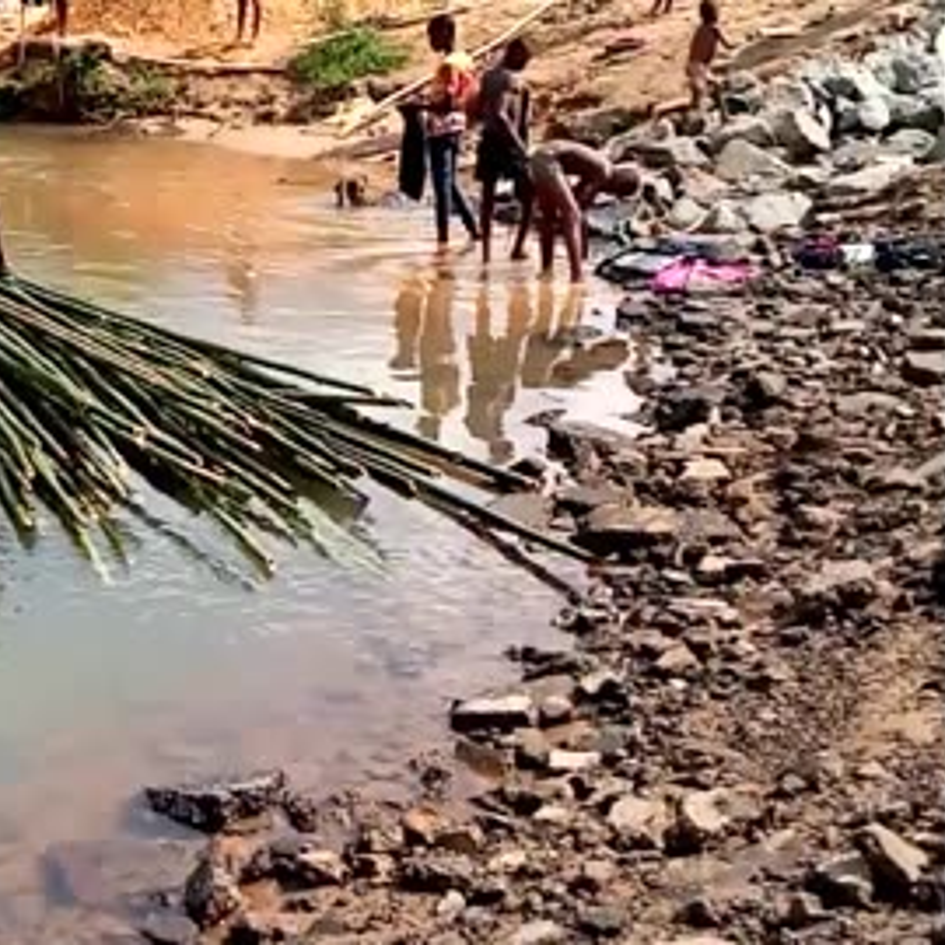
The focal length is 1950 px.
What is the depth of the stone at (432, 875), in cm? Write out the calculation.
Opposite edges: (399, 873), (473, 873)
True size ≈ 17.3 cm
Size in the image = 473 - 399 = 74 px
Distance = focal length · true size / size in the image = 1950 · 17.3 / 74 = 455.9 cm
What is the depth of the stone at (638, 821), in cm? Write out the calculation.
Opposite edges: (606, 821), (670, 821)
True size ≈ 15.4 cm
Size in the image = 670 - 606 = 64 px
Distance = focal length · true size / size in the image = 1950 · 15.4 / 64 = 469.2 cm
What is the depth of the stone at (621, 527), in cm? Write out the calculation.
Opposite edges: (577, 529), (680, 524)
True size ≈ 36.0 cm
Size in the image = √((680 - 577)² + (529 - 524)²) = 103 px
Distance = focal length · true size / size in the image = 1950 · 36.0 / 103 = 681.6 cm
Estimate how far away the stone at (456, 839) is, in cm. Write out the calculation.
Opposite edges: (435, 836), (484, 843)
True size ≈ 12.0 cm
Size in the image = √((484 - 435)² + (843 - 836)²) = 49 px
Distance = focal length · true size / size in the image = 1950 · 12.0 / 49 = 477.6 cm
